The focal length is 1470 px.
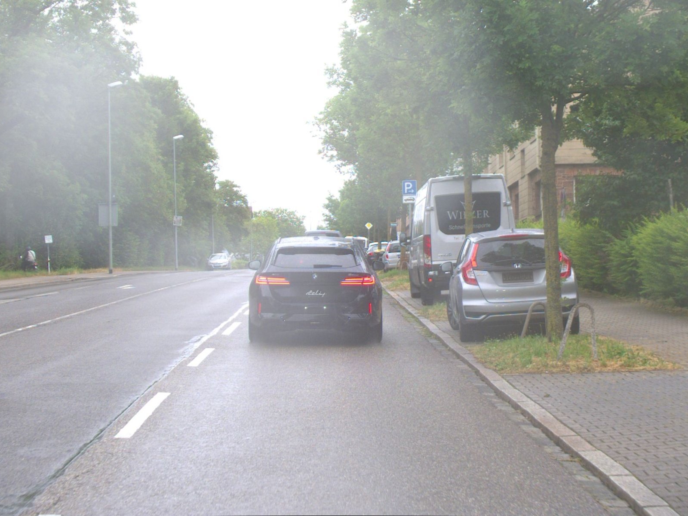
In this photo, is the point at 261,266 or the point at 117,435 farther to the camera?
the point at 261,266

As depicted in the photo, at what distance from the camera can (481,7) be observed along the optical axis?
1694 centimetres

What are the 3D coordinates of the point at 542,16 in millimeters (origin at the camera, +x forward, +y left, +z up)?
(16715, -2253, 2723)

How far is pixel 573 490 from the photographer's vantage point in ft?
29.4

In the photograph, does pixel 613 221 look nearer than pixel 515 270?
No

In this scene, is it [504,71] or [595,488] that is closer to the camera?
[595,488]

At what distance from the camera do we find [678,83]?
1708 centimetres

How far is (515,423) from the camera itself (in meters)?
12.0

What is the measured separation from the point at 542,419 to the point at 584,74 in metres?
5.81

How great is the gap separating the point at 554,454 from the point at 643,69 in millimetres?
7322

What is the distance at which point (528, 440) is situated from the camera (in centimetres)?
1102

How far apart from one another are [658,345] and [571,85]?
355cm

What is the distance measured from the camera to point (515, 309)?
1997 centimetres

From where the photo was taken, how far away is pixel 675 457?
9.81 meters

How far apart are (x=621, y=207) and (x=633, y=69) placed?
1358 cm

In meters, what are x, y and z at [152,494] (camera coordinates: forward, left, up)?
(8.67, 1.13, -1.38)

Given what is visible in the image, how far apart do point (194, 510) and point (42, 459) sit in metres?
2.03

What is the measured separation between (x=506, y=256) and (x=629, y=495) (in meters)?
11.7

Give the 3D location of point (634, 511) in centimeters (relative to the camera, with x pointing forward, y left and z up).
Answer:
(833, -163, -142)

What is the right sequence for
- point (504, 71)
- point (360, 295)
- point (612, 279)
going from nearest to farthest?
1. point (504, 71)
2. point (360, 295)
3. point (612, 279)

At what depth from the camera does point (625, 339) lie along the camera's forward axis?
19.3m

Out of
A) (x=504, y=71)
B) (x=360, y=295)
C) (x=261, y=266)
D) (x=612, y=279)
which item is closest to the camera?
(x=504, y=71)

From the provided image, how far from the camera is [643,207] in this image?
97.7ft
